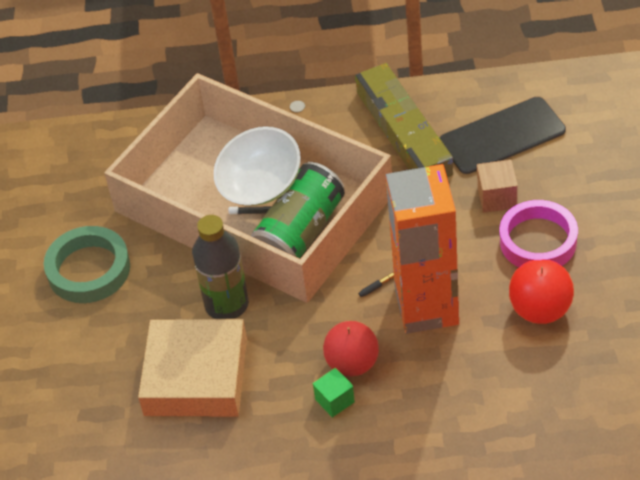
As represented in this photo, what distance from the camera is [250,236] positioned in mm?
2022

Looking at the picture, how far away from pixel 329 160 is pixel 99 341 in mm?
382

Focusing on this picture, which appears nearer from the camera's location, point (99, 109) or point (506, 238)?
point (506, 238)

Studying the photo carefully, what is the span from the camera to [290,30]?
3592 mm

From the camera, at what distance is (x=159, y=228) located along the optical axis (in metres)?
2.128

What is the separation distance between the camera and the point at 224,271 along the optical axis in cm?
196.6

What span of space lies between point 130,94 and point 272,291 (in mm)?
1533

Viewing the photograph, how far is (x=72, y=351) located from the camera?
2.028 meters

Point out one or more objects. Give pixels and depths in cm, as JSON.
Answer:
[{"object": "phone", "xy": [503, 134], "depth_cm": 218.3}, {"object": "bottle", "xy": [219, 270], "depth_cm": 196.2}]

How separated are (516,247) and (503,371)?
6.67 inches

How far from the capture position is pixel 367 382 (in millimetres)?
1963

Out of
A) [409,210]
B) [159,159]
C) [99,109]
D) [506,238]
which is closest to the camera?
[409,210]

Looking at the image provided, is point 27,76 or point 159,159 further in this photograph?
point 27,76

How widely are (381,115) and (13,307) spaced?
0.535m

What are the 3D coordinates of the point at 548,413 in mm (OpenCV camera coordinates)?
(261, 198, 1915)

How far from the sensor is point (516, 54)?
3.490 meters

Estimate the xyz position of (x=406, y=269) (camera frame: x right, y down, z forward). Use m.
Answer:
(0.099, 0.034, 1.908)

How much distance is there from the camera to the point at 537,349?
1.973 meters
